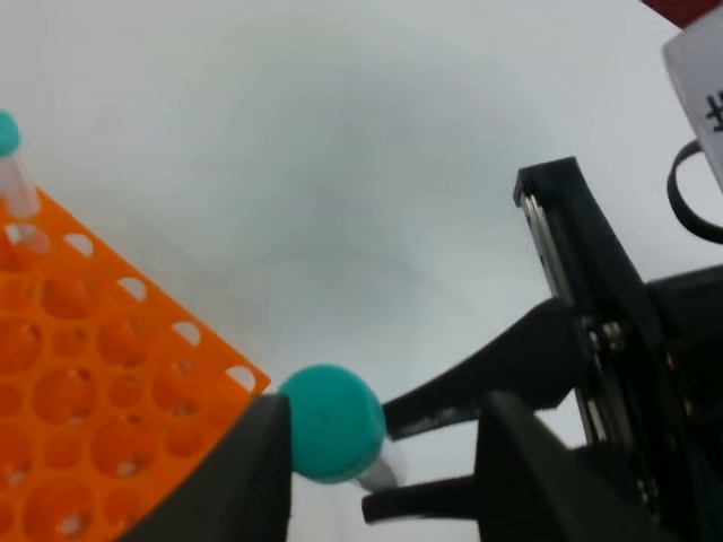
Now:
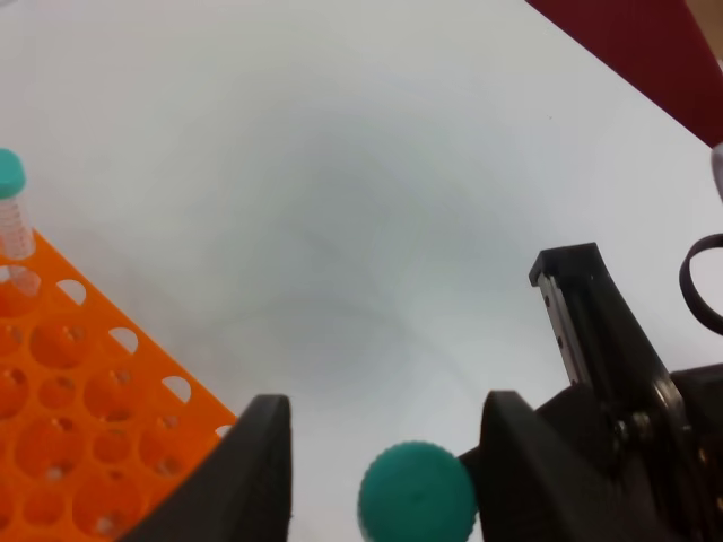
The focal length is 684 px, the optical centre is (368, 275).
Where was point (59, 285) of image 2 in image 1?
[65, 239]
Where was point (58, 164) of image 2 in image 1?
[59, 121]
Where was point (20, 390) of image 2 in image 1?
[34, 342]
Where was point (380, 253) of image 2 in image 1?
[386, 193]
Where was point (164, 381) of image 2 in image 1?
[173, 326]
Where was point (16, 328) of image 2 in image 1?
[26, 282]
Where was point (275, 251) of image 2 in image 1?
[279, 196]
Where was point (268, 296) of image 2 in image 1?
[275, 241]
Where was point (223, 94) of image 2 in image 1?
[219, 40]
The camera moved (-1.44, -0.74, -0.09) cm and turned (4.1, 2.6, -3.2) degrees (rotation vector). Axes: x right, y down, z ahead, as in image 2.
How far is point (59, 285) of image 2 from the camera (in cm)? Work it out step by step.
Match in image 1: (65, 239)
Lens distortion: small
With the camera's turn undone = (65, 239) rotated by (-4.1, -2.6, 3.2) degrees = (29, 270)
Disparity in x = 29 - 59 = -30 px
Pixels from centre = 29 - 368 = -339 px
Depth = (focal length * move right - pixels from centre * move ahead) / disparity = (684 * (-1.44) - (-339) * (-0.09)) / (-30) = (-984.96 - 30.51) / (-30) = -1015.47 / (-30) = 33.8 cm
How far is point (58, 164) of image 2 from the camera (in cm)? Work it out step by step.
Match in image 1: (59, 121)
Lens distortion: small
With the camera's turn undone = (59, 121) rotated by (-4.1, -2.6, 3.2) degrees = (34, 151)
Disparity in x = 34 - 58 = -24 px
Pixels from centre = 34 - 368 = -334 px
Depth = (focal length * move right - pixels from centre * move ahead) / disparity = (684 * (-1.44) - (-334) * (-0.09)) / (-24) = (-984.96 - 30.06) / (-24) = -1015.02 / (-24) = 42.3 cm
